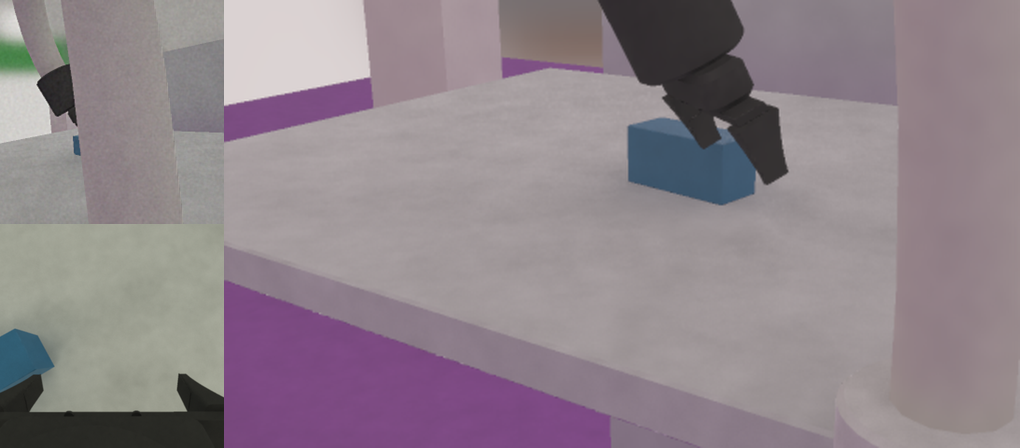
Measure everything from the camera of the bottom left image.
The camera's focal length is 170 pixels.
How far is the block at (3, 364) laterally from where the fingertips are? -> 8.7 cm to the left
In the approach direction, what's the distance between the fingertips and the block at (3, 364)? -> ~0.7 cm
